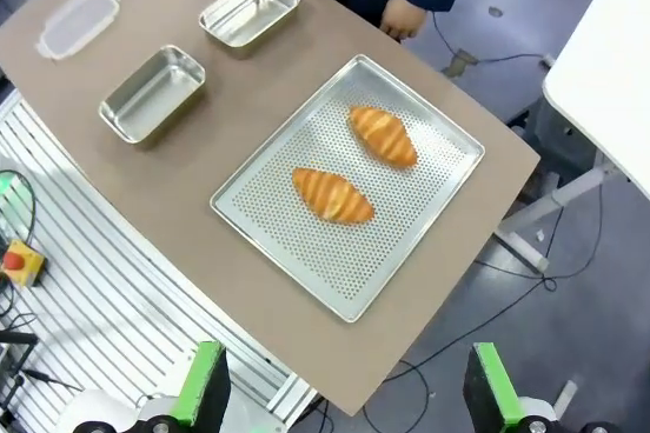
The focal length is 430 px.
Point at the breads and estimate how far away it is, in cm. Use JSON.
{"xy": [333, 195], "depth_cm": 66.2}
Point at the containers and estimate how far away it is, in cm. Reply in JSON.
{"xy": [152, 92], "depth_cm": 71.1}
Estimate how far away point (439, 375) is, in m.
1.54
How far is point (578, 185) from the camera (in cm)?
113.1
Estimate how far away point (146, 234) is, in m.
0.65
